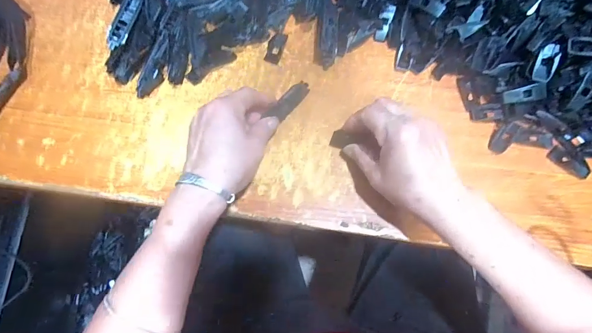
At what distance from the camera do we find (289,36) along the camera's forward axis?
434 millimetres

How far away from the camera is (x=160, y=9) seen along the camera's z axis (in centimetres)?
41.0

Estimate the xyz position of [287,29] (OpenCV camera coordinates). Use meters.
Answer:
(-0.011, -0.177, 0.437)

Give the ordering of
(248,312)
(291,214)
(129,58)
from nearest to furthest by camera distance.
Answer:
(291,214)
(129,58)
(248,312)

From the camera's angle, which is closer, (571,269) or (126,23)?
(571,269)

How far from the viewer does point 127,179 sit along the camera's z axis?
0.377 m

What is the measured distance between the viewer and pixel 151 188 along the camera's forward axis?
37.2cm

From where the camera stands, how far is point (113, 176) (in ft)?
1.239

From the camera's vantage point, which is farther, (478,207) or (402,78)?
(402,78)

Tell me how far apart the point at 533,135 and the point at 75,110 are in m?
0.530

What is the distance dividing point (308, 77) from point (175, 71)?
0.158 metres

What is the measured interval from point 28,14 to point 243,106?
35.3 cm

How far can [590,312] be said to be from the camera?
25.2 centimetres

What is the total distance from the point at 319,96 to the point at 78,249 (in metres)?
0.664

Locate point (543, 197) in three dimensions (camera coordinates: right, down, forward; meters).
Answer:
(0.262, 0.033, 0.359)

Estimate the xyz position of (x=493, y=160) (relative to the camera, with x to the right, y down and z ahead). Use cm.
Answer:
(21.8, -0.7, 37.3)

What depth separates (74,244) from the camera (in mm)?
735

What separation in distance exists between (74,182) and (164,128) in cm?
11.4

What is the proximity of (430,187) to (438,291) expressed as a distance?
0.206 meters

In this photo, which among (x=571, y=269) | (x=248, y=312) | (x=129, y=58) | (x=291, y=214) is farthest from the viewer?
(x=248, y=312)

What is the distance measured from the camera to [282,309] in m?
0.464

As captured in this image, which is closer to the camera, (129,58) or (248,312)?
(129,58)

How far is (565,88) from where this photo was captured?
0.364 m
